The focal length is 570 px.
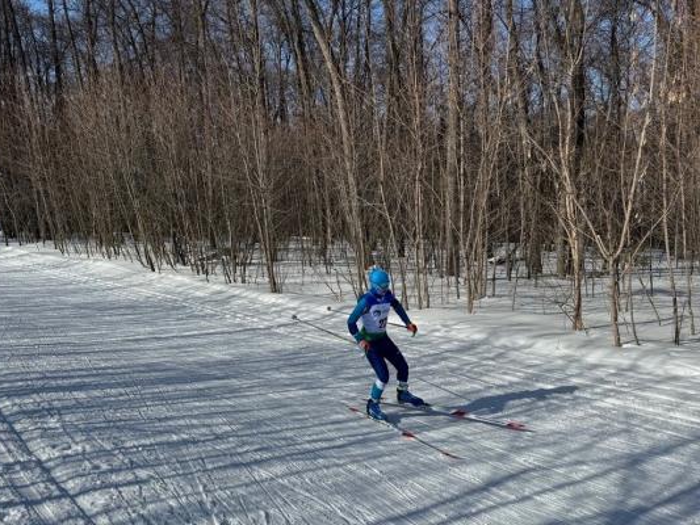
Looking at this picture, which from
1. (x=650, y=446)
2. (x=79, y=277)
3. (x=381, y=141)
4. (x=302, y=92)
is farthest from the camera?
(x=302, y=92)

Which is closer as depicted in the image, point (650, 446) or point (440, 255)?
point (650, 446)

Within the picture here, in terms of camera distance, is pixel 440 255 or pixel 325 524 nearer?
pixel 325 524

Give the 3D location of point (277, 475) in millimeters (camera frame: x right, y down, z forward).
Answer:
(-544, 1601, 4284)

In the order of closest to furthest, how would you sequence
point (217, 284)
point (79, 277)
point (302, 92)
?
point (217, 284) → point (79, 277) → point (302, 92)

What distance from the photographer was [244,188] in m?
17.1

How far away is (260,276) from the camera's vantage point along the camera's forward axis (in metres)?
18.5

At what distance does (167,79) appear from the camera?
19042 millimetres

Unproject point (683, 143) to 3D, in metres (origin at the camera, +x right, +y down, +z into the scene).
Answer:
(4.73, -1.69, 8.39)

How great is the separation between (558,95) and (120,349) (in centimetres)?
834

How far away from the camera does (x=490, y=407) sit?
595cm

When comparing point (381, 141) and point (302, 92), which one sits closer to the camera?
point (381, 141)

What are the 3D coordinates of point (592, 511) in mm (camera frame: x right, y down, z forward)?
(1635, 1678, 3951)

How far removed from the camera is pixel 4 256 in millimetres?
27079

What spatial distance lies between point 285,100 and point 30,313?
1812 centimetres

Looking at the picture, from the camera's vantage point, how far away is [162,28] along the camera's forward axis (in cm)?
3320

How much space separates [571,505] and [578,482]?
38 centimetres

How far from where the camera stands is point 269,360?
25.5 feet

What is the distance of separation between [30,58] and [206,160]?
3184cm

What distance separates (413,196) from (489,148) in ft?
6.41

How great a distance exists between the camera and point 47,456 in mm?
4358

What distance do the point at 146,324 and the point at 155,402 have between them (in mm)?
4804

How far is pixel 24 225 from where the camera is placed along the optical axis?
36105mm
